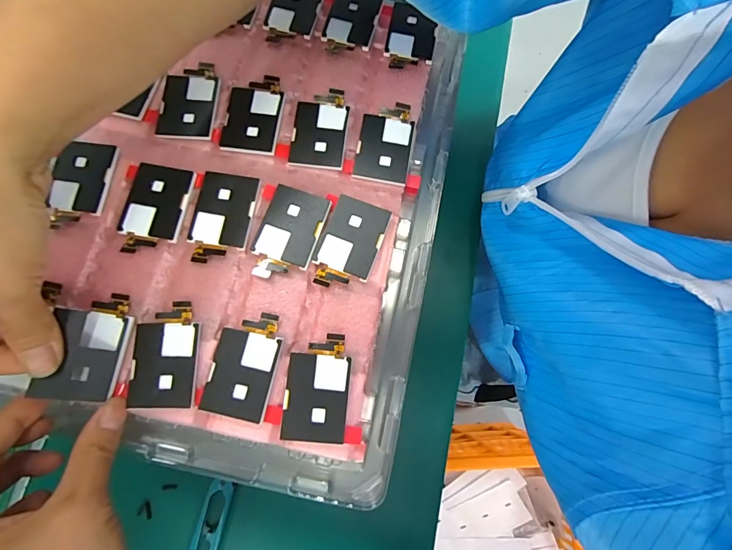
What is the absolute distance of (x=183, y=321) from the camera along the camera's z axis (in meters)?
0.217

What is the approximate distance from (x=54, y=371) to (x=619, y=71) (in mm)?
328

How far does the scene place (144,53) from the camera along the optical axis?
0.553ft

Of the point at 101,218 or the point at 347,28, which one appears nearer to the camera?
the point at 101,218

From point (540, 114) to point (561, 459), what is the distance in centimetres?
20.8

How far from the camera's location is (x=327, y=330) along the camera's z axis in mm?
218

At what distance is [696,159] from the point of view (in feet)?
0.613

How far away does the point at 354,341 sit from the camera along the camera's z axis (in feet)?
0.719

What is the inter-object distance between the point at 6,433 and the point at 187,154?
0.178 metres

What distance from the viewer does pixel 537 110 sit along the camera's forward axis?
0.253 meters

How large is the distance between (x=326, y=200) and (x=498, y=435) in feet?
2.363

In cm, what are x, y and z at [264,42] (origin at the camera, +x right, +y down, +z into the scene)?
(-7.2, -16.4, 26.7)

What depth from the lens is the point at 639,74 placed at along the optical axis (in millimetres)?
139

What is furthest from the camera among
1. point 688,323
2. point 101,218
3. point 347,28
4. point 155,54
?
point 347,28

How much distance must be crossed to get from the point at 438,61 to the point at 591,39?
10.9cm

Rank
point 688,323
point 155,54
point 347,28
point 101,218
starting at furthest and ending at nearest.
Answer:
1. point 347,28
2. point 101,218
3. point 155,54
4. point 688,323

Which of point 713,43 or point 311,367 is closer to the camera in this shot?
point 713,43

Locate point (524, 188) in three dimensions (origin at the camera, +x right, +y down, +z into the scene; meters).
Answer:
(0.098, -0.053, 0.233)

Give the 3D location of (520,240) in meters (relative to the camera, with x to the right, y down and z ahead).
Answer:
(0.105, -0.024, 0.255)

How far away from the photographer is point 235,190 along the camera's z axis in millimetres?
235

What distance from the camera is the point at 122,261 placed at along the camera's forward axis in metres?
0.226

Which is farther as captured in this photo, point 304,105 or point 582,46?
point 304,105

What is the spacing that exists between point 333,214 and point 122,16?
131 millimetres
